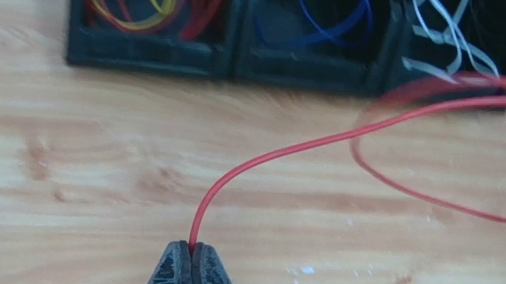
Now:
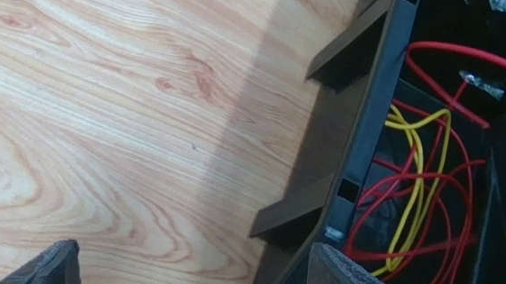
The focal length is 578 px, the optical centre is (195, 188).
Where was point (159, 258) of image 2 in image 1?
[21, 52]
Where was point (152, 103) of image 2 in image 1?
out of view
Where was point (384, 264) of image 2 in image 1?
[156, 18]
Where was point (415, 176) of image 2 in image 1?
out of view
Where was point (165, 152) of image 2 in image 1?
out of view
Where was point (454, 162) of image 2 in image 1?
out of view
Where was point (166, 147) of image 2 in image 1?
out of view
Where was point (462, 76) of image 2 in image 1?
out of view
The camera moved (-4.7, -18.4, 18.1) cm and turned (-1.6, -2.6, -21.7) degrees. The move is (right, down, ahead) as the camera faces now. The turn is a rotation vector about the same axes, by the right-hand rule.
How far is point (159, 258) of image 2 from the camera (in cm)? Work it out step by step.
In image 1: (21, 52)
Lens distortion: small
Without the rotation = (21, 52) rotated by (1.6, 2.6, 21.7) degrees = (112, -13)
Parallax in y = -13 - 258 = -271 px
Pixels from centre = -13 - 188 = -201 px
Depth = (focal length × move down - pixels from centre × move ahead) / parallax = (578 × (-18.4) - (-201) × 18.1) / (-271) = (-10635.2 - (-3638.1)) / (-271) = -6997.1 / (-271) = 25.8 cm
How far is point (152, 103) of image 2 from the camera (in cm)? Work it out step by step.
In image 1: out of view, so can't triangulate
Depth by eye ≈ 27.2 cm
